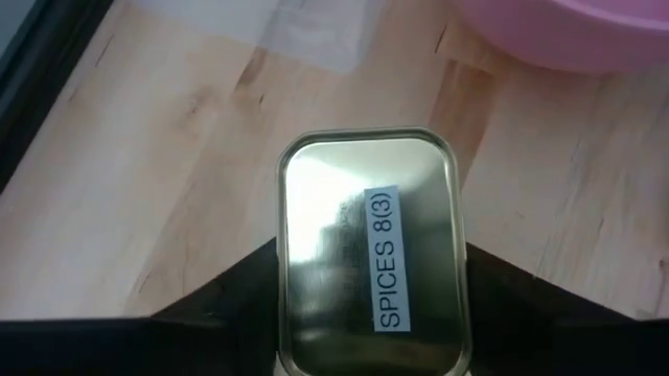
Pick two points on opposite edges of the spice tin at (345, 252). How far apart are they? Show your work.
Physical size ~ 4.7 cm
Endpoints: (279, 254), (465, 250)
Size in the image = sqrt((465 - 279)**2 + (254 - 250)**2) = 186 px
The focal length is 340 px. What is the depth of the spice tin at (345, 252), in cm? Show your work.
Depth = focal length * physical size / size in the image = 340 * 4.7 / 186 = 8.6 cm
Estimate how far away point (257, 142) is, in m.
0.179
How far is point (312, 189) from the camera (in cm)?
9.0
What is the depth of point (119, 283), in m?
0.171
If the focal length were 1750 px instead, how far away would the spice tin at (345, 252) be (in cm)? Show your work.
Depth = focal length * physical size / size in the image = 1750 * 4.7 / 186 = 44.2 cm
